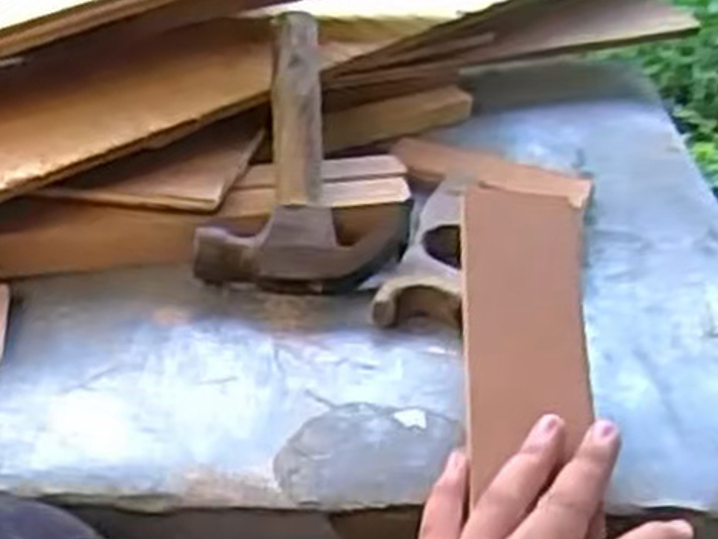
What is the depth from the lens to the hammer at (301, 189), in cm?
75.7
